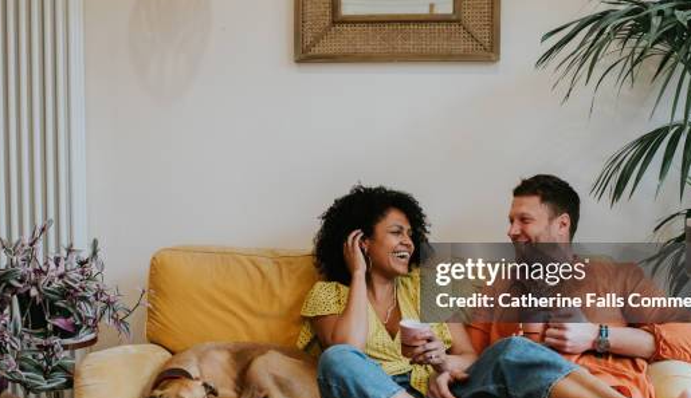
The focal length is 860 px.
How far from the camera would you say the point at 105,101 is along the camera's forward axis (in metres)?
2.92

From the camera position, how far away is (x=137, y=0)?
2.87m

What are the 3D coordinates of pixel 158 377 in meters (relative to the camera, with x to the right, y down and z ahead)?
(-0.49, 0.47, 2.25)

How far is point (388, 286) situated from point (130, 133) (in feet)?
3.55

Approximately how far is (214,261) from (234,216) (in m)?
0.32

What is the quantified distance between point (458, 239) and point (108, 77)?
4.27 feet

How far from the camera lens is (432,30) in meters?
2.73

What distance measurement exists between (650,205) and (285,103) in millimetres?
1227

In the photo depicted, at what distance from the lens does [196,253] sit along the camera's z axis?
8.63ft

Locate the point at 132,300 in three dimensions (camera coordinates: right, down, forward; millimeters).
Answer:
(-739, 353, 2961)

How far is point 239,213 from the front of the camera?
9.49 feet

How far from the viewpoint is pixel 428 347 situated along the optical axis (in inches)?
88.1

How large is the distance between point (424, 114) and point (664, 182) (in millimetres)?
798

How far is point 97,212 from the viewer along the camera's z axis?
2.96 m

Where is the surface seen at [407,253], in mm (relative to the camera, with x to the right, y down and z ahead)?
(177, 158, 2452)

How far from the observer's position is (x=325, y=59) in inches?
109

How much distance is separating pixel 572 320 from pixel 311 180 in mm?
1024

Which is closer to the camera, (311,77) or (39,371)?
(39,371)

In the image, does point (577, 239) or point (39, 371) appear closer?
point (39, 371)

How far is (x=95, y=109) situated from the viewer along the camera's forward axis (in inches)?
115
